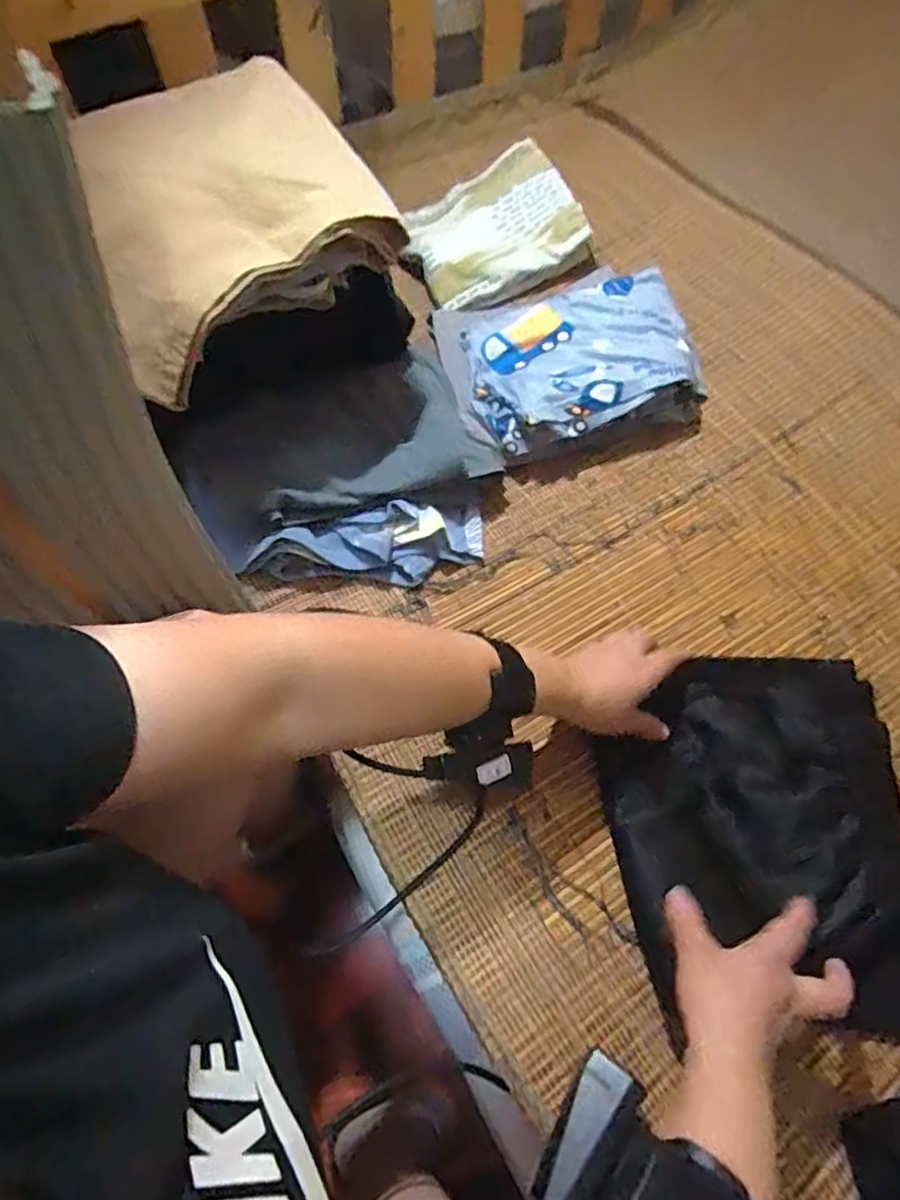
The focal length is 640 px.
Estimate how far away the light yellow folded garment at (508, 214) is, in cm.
75.2
